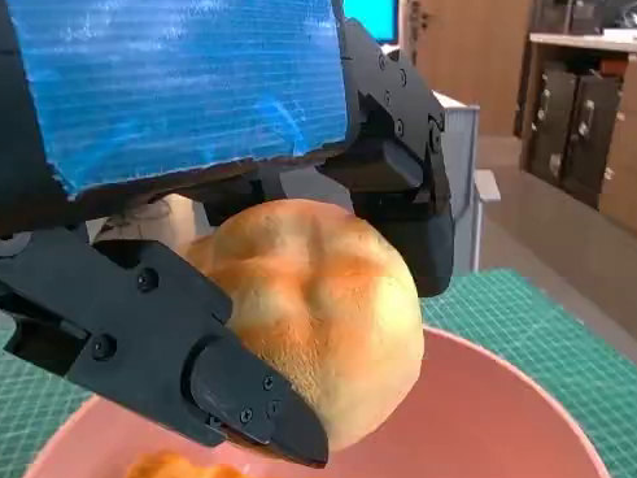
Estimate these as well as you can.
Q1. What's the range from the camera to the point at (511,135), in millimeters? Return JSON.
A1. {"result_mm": 3474}

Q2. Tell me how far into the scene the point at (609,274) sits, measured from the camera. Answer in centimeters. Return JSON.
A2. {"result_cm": 196.8}

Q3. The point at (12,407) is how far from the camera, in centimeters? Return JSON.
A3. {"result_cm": 34.7}

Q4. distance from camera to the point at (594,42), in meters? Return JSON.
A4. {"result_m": 2.502}

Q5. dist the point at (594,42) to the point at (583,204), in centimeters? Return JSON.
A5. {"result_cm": 83.9}

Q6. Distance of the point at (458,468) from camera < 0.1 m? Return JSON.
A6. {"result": false}

